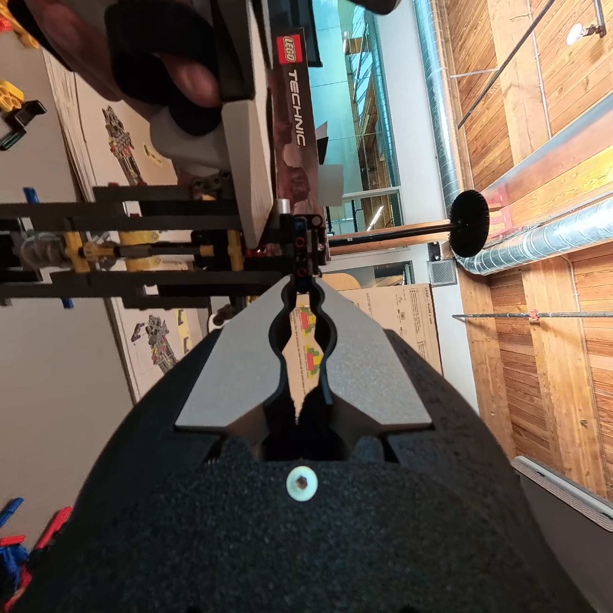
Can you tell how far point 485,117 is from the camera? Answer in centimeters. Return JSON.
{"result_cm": 352}
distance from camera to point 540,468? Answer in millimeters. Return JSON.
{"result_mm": 559}
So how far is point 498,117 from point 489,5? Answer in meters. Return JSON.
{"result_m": 1.10}
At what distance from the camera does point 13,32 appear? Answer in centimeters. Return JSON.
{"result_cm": 22}
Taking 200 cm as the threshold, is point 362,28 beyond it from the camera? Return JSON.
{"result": true}
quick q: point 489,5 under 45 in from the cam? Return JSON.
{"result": false}
